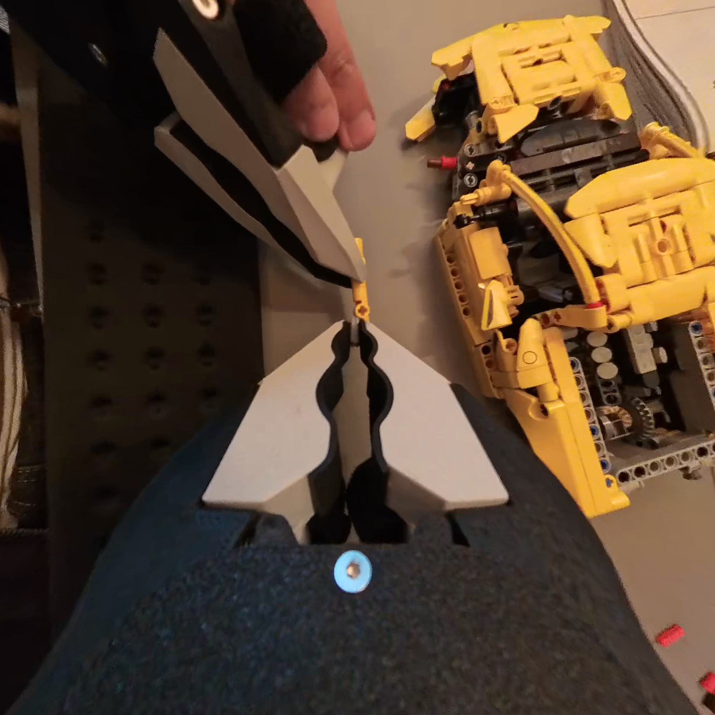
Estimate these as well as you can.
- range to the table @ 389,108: 19.1 cm
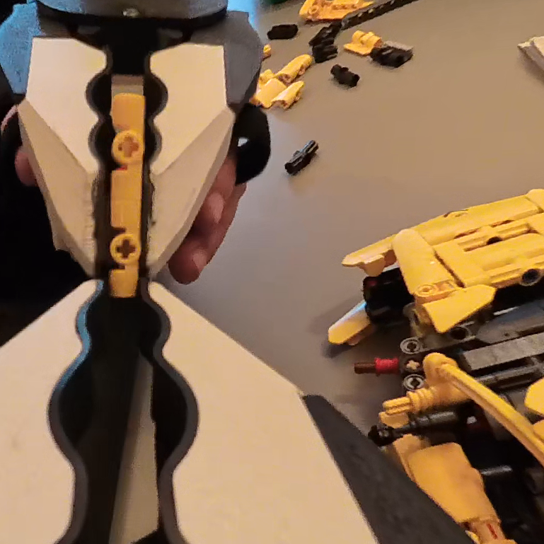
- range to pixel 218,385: 9.6 cm
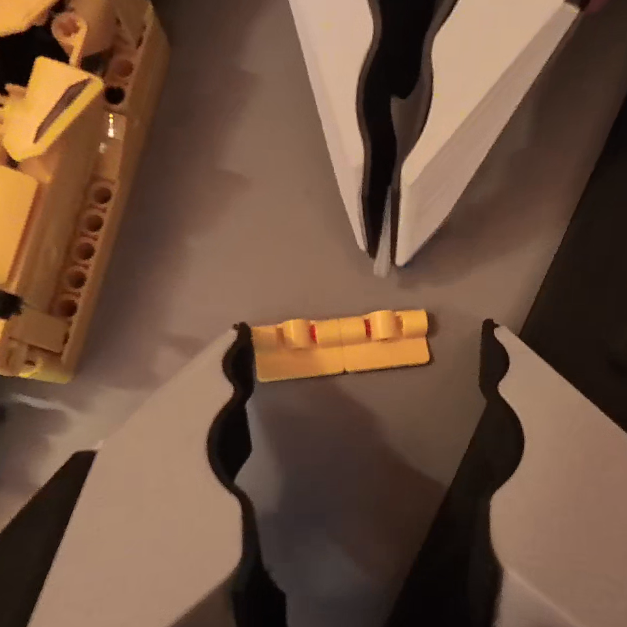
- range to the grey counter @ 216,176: 16.9 cm
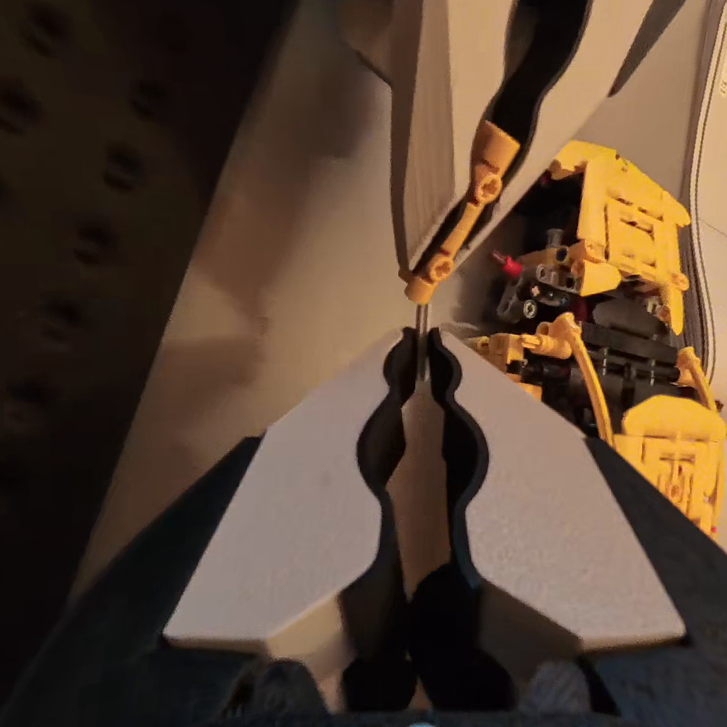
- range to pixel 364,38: 14.6 cm
